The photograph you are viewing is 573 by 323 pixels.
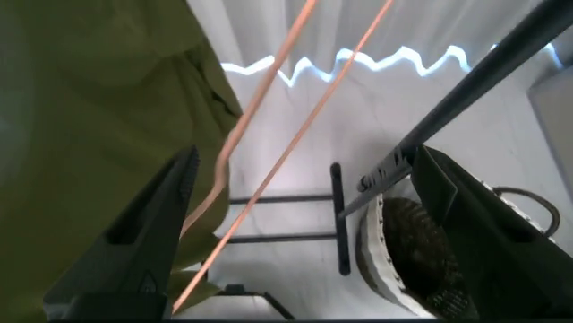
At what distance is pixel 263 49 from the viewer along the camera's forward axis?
1170mm

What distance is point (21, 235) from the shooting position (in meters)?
0.23

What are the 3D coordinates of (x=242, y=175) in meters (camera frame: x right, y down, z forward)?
(-0.166, 0.052, 1.142)

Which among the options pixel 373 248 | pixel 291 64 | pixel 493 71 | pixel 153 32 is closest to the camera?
pixel 493 71

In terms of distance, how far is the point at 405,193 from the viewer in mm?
901

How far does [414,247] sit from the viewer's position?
1027 mm

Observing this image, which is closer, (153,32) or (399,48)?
(153,32)

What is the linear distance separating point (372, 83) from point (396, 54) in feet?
0.53

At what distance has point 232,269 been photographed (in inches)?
41.23

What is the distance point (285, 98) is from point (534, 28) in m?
1.07

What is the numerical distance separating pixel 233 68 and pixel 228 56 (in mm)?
72

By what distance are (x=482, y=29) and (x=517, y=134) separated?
0.43 m

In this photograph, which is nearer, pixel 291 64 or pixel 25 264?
pixel 25 264

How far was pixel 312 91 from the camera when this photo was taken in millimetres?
1222

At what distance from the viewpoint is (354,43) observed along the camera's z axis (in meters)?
1.14

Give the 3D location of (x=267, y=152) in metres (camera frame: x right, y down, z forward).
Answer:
(-0.068, -0.036, 1.162)

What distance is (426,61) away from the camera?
47.71 inches

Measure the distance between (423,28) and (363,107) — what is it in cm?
35.7

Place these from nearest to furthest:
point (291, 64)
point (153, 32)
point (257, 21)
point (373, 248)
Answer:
1. point (153, 32)
2. point (373, 248)
3. point (257, 21)
4. point (291, 64)

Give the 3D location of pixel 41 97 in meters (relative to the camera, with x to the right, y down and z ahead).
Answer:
(-0.196, -0.052, 0.232)

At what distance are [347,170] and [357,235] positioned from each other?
249 mm

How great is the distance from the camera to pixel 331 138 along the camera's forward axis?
3.823 ft
